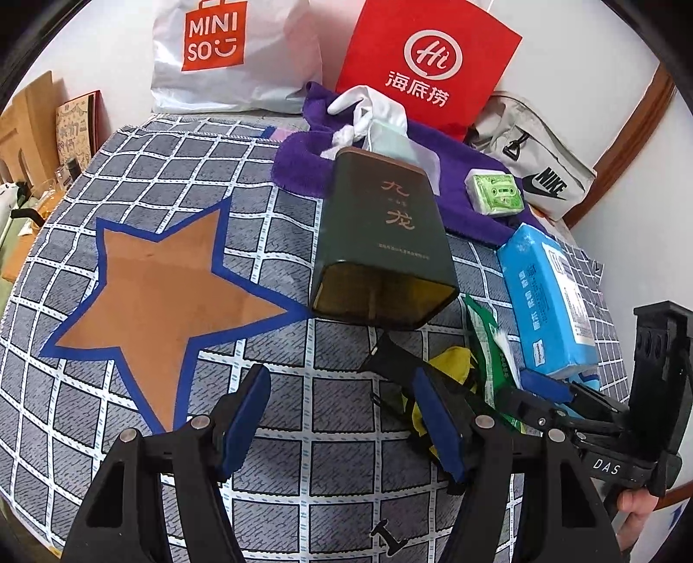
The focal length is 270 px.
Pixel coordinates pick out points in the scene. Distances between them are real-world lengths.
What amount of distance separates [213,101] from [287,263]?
280 millimetres

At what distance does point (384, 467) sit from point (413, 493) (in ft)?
0.100

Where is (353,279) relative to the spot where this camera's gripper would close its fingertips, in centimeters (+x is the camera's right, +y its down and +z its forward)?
(0.6, -4.6, 0.8)

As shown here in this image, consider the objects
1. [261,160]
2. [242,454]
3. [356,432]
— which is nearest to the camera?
[242,454]

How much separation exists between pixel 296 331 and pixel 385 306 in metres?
0.057

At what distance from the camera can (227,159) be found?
0.226 metres

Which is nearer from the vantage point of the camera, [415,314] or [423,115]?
[415,314]

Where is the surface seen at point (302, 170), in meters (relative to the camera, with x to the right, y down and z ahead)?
(-0.034, -0.112, 0.207)

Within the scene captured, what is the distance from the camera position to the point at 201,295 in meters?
0.157

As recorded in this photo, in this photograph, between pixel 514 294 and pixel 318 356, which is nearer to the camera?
pixel 318 356

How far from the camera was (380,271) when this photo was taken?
0.130m

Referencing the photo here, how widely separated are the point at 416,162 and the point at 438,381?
28.5 centimetres

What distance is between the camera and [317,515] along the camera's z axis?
114 mm

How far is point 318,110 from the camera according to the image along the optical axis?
0.267m

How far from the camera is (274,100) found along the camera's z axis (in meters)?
0.265

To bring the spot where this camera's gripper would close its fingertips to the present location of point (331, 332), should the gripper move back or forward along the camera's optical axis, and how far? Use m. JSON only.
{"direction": "forward", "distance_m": 0.042}

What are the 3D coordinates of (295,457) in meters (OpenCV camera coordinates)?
(-0.026, 0.086, 0.127)

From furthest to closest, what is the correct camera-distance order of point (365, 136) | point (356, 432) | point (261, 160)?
point (365, 136) > point (261, 160) > point (356, 432)

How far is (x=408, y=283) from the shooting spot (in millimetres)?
139

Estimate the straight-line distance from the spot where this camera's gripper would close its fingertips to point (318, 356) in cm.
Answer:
3.5

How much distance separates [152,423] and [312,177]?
0.219m

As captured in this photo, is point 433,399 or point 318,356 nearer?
point 433,399

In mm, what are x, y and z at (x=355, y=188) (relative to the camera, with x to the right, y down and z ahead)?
(8, -70, 156)

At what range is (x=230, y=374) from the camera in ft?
0.459

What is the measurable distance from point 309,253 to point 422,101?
321mm

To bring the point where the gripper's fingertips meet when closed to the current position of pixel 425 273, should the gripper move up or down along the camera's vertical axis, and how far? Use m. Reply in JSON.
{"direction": "up", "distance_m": 0.049}

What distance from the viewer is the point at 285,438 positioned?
0.131 meters
